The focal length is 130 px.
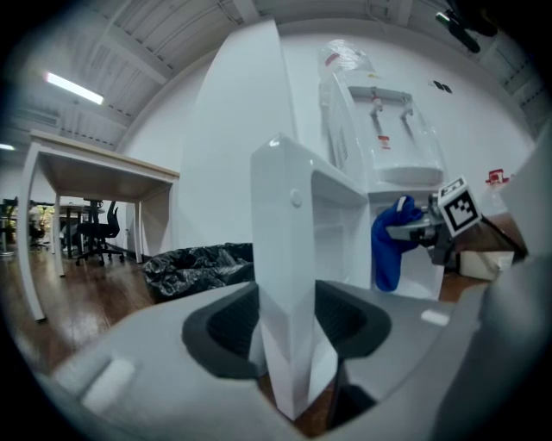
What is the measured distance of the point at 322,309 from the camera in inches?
3.18

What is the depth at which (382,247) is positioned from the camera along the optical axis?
23.4 cm

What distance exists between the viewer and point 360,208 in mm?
225

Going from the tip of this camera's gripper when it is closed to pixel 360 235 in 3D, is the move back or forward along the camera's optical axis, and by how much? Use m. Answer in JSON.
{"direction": "forward", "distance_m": 0.118}

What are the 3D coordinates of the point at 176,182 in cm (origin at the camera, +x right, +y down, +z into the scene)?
(-68.1, -24.9, 71.3)

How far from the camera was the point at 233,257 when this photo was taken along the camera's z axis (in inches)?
11.81

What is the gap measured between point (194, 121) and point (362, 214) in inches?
32.31

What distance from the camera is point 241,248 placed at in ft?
1.095

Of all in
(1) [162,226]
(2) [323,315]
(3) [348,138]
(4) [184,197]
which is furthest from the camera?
(1) [162,226]

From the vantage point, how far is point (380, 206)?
0.900 ft

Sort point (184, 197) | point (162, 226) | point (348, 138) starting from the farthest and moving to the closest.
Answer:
point (162, 226) > point (184, 197) > point (348, 138)

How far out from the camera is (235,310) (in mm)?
63

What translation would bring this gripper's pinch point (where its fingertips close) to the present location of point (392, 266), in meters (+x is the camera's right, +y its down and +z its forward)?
(0.235, 0.048, 0.110)

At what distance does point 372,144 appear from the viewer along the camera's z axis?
271 millimetres

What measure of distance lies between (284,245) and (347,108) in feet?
1.355

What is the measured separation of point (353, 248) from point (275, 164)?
21.9cm

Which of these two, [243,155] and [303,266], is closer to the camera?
[303,266]

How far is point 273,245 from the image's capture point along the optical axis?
8.6cm

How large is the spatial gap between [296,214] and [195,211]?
0.492 metres

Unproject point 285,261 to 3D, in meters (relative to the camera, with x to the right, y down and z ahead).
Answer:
(0.004, 0.027, 0.081)

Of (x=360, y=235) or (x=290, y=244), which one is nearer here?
(x=290, y=244)

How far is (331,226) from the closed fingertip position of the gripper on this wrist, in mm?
96

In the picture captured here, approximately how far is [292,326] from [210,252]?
0.979 ft

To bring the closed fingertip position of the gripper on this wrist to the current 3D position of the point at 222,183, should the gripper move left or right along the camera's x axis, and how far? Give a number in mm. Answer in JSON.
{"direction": "left", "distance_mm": 203}

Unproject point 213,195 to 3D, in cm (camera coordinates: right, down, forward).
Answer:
(-23.3, -8.4, 42.8)

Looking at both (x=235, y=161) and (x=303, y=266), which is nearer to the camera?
(x=303, y=266)

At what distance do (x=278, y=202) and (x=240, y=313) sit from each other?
0.242ft
